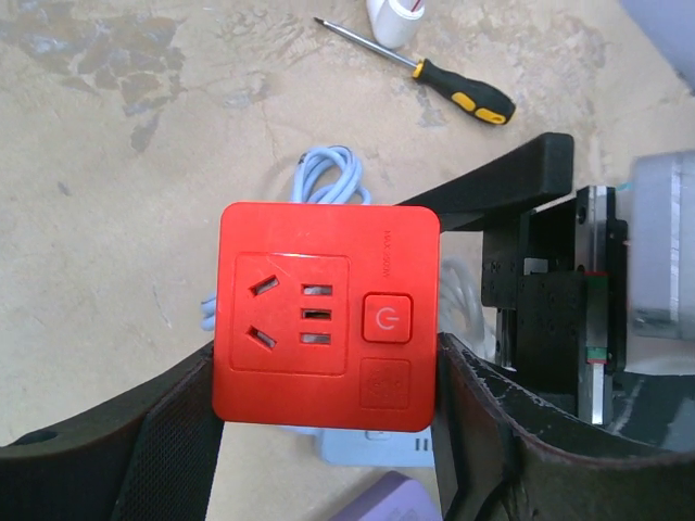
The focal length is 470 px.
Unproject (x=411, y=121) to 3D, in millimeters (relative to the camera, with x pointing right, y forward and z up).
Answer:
(57, 418, 125)

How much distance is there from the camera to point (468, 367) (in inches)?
4.65

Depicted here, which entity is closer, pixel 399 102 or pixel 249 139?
pixel 249 139

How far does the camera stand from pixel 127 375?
0.294 metres

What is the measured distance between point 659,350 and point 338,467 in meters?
0.245

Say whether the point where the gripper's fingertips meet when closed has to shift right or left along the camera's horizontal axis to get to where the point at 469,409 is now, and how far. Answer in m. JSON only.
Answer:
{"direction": "right", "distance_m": 0.031}

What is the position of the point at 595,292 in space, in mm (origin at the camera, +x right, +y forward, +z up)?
(79, 146, -10)

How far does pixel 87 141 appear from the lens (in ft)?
1.054

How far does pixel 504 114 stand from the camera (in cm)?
42.4

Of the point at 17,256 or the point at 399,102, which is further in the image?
the point at 399,102

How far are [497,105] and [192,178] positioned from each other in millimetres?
274

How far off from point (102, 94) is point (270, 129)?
119 millimetres

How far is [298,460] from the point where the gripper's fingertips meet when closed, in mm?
202

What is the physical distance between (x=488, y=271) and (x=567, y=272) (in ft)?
0.259

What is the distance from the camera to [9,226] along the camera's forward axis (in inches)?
11.55

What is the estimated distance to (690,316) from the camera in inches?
3.62

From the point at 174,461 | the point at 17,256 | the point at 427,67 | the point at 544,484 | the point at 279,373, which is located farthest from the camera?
the point at 427,67

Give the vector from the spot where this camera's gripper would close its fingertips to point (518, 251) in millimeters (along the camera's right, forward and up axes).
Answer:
(77, 49, 30)

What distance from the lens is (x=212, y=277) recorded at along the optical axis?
0.327 m

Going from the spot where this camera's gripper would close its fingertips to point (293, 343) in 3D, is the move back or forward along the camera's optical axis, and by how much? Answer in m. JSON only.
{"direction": "back", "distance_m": 0.031}

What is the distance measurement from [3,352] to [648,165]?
0.329 meters

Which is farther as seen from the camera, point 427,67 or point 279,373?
point 427,67

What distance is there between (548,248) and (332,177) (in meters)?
0.206

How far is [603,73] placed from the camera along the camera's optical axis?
1.730 ft

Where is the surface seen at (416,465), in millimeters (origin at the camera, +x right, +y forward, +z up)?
(48, 322, -143)

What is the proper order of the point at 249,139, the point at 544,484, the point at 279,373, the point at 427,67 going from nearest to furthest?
the point at 544,484, the point at 279,373, the point at 249,139, the point at 427,67

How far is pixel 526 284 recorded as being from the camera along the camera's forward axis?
0.185 meters
